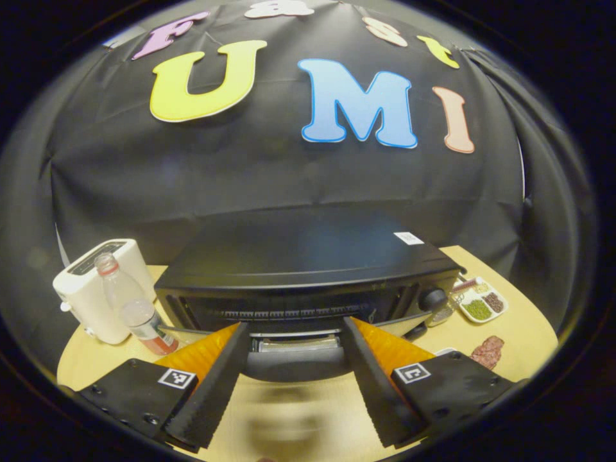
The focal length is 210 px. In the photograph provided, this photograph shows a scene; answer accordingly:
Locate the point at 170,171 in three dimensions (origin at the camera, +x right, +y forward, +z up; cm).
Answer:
(-34.4, 41.5, 17.6)

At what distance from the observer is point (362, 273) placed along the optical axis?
187 mm

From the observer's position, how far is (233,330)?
123 millimetres

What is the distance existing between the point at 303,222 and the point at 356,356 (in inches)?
9.92

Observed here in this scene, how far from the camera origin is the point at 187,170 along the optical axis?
1.394ft

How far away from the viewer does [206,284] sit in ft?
0.544

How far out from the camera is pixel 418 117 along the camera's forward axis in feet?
1.525

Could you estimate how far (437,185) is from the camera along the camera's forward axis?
557 mm

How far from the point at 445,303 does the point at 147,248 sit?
737mm

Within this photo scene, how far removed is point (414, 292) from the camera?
0.196 meters

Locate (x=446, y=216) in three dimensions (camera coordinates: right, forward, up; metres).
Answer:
(0.502, 0.614, 0.061)

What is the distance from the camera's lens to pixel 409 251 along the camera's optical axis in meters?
0.227

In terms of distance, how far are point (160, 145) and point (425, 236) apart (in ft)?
2.856

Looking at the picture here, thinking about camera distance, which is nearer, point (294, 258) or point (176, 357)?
point (176, 357)

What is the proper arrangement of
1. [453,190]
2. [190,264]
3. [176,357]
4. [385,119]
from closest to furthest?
[176,357], [190,264], [385,119], [453,190]

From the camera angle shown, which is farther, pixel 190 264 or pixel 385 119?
pixel 385 119

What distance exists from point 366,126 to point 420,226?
0.395 metres

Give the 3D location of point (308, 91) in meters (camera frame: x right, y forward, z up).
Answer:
(0.011, 0.397, 0.392)

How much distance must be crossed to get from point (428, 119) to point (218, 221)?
0.683 metres

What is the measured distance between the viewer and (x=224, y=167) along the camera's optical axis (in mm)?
443

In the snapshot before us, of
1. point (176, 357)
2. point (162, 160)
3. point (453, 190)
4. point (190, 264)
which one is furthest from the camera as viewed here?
point (453, 190)

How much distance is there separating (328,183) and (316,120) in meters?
0.186

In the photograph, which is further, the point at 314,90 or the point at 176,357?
the point at 314,90
